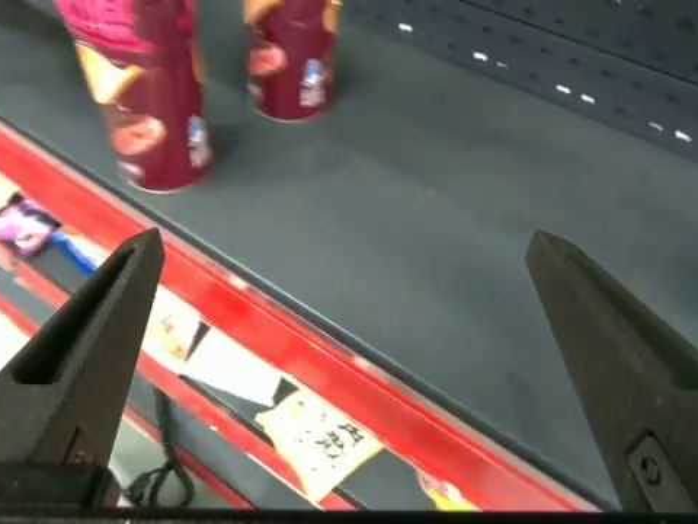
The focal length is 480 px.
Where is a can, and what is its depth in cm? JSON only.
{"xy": [138, 51], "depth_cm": 23.6}
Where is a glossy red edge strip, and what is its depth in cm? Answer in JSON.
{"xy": [445, 451], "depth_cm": 25.0}
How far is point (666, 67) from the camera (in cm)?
34.5
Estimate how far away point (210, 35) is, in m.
0.441
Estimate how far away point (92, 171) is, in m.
0.334
